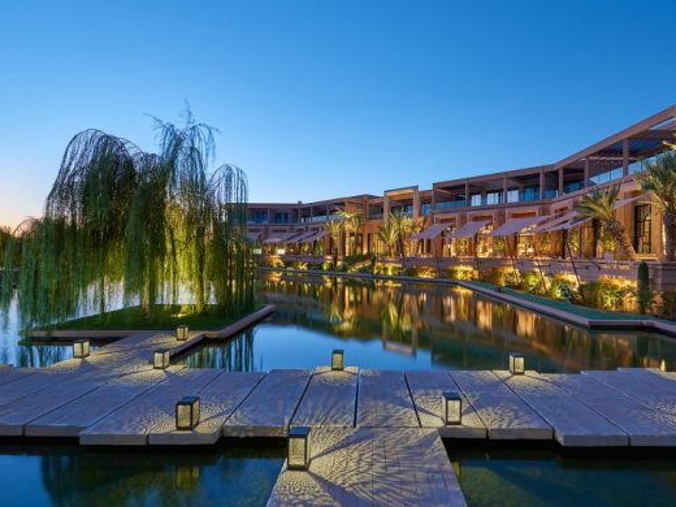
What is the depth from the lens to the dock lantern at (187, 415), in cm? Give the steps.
Opposite edges: (187, 396), (187, 430)
True span across the line of sight ≈ 39.7 cm
Span in the image = 430 − 396 = 34 px
Focal length ≈ 460 px
Depth = focal length × true span ÷ span in the image = 460 × 39.7 ÷ 34 = 537.1 cm
